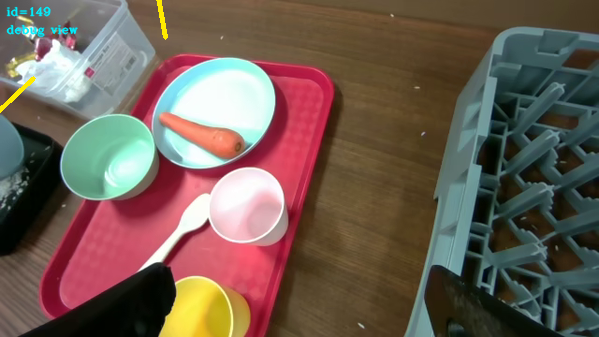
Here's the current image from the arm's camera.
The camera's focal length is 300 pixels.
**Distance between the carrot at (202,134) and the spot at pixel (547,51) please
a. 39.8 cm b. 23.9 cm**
a

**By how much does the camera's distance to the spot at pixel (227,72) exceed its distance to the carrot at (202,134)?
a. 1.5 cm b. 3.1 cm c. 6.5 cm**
c

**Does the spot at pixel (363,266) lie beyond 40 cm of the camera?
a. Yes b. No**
b

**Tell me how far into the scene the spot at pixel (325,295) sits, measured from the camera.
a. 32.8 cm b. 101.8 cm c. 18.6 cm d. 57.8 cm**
a

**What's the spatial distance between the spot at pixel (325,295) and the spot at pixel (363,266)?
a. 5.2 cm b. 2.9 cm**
a

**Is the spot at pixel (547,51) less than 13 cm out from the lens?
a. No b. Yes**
a

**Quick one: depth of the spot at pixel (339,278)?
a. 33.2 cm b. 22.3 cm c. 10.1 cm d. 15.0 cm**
a

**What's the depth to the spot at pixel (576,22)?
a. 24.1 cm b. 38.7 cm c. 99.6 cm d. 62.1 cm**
b

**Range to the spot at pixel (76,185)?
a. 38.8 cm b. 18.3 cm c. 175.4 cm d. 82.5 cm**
a

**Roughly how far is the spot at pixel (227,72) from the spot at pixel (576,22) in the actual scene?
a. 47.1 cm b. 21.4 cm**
a

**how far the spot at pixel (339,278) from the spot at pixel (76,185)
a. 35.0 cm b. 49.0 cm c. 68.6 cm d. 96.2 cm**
a

